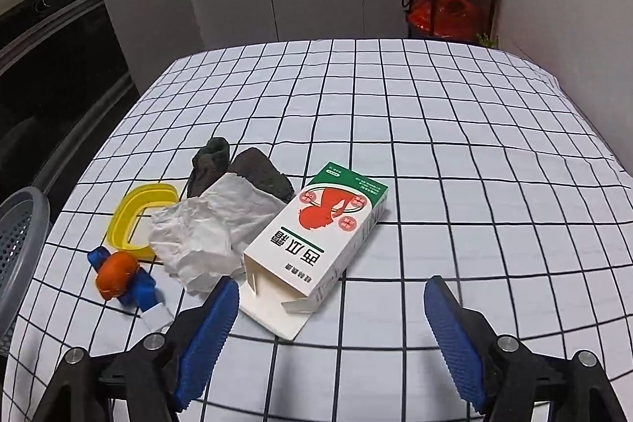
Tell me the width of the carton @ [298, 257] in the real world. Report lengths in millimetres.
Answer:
about 56 mm
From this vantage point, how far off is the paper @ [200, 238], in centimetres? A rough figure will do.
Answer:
about 18 cm
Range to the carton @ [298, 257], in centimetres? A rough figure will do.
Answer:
about 18 cm
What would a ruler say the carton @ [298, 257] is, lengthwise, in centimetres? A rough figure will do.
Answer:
about 12 cm
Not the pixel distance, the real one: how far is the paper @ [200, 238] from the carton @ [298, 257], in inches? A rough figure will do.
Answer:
about 3 in
